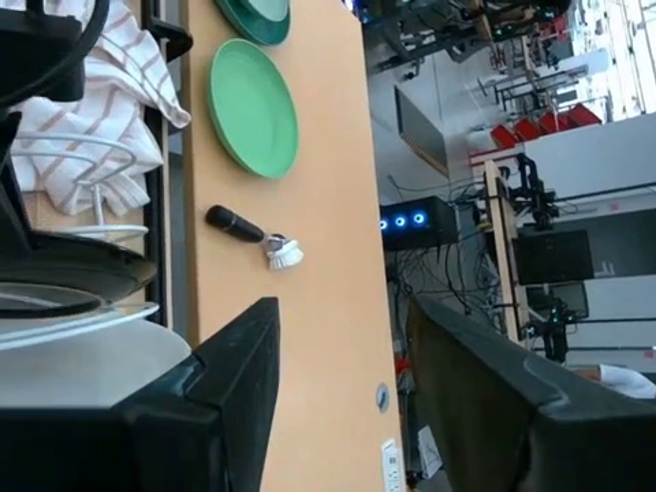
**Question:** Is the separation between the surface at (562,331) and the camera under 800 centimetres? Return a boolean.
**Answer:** true

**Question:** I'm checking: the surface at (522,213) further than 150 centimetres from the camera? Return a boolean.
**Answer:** true

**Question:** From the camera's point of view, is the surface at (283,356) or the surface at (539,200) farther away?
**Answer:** surface at (539,200)

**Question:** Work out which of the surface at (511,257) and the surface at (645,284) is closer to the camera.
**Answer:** surface at (511,257)

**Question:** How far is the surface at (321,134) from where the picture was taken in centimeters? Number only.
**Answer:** 111

